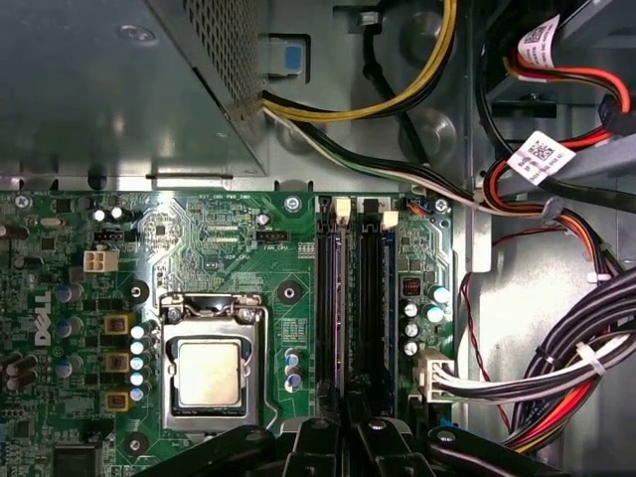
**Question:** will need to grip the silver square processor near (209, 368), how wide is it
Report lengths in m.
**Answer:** I'd put it at 0.030 m.

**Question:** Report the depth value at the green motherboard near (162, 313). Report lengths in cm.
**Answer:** Looks like 19.0 cm.

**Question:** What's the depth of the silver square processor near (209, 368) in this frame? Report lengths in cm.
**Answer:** Approximately 18.7 cm.

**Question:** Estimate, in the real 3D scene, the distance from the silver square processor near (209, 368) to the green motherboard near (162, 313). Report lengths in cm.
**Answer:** ~3.5 cm

